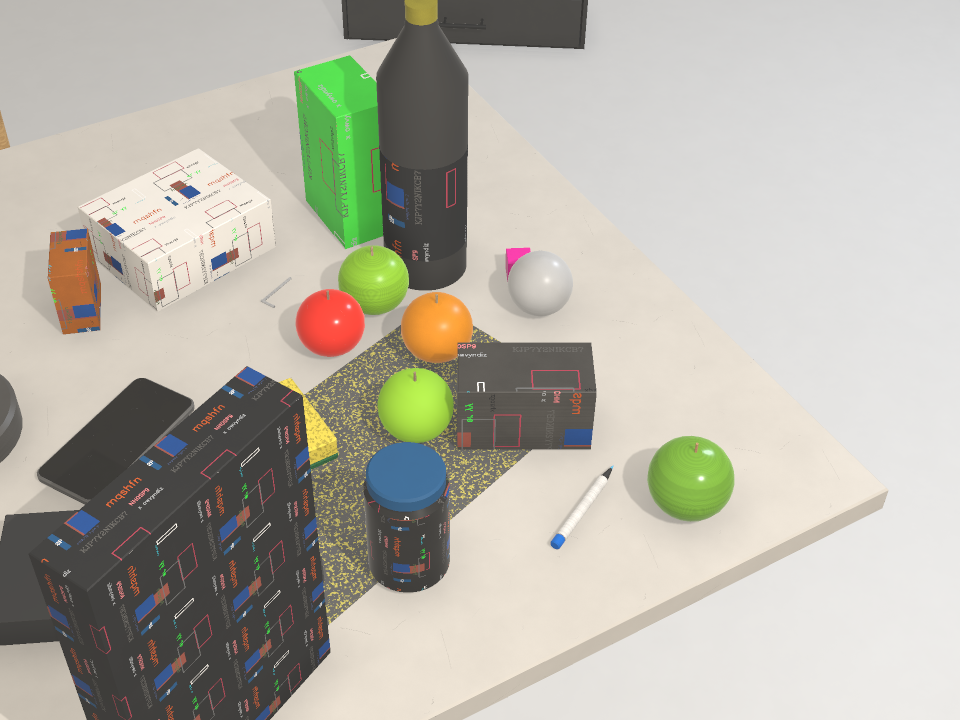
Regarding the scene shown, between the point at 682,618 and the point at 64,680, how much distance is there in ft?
3.55

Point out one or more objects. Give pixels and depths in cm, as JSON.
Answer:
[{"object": "box", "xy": [341, 148], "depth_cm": 136.9}, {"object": "jar", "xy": [407, 517], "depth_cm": 106.1}]

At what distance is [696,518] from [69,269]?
2.119 feet

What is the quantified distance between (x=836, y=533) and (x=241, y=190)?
43.89 inches

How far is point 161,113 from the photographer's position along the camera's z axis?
164.2cm

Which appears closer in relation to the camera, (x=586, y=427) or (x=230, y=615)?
(x=230, y=615)

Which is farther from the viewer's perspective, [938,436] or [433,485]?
[938,436]

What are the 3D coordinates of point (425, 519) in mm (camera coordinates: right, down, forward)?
(-43, 126, 1066)

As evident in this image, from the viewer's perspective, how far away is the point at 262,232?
56.41 inches

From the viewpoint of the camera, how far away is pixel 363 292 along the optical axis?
134.0 cm

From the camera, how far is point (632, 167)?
2.74 metres

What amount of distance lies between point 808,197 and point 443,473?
70.59 inches

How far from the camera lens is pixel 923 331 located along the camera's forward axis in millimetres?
2397

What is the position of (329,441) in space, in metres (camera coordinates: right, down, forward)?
(-0.136, 0.074, 1.221)

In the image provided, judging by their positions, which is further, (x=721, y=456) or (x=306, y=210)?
(x=306, y=210)

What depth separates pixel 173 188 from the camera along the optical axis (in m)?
1.43

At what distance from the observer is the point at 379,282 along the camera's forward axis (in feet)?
4.39

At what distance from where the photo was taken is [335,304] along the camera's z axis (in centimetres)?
130.2
